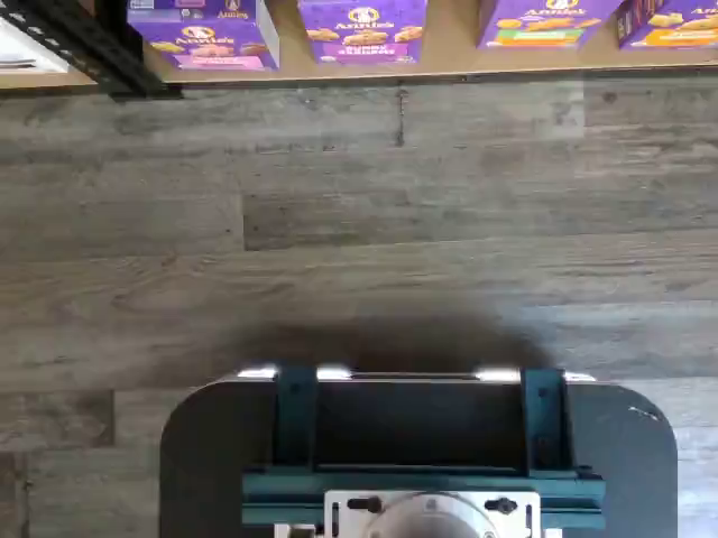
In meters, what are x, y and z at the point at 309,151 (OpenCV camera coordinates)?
(-0.088, -0.190, 0.994)

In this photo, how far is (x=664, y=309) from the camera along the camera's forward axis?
97.8cm

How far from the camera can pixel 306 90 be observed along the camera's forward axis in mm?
996

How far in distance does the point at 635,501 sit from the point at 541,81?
23.90 inches

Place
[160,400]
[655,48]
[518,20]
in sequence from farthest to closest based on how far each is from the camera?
[160,400], [655,48], [518,20]

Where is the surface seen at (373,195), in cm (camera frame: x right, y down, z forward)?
(0.6, -12.6, 99.1)

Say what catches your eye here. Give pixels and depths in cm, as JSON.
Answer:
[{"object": "tan board", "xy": [449, 61], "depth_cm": 92.1}]

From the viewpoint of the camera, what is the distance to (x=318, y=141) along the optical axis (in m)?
0.994

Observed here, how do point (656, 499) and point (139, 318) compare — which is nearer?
point (656, 499)

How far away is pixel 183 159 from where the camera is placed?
3.278 ft

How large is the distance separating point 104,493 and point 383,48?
73.8 centimetres

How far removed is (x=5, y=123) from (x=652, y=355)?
1.004 meters

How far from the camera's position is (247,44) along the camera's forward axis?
0.797m

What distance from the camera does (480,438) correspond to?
64.3cm

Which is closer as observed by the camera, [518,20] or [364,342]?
[518,20]

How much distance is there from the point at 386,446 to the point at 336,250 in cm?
40.7

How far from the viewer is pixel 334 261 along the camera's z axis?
3.250 feet

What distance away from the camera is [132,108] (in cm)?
100.2
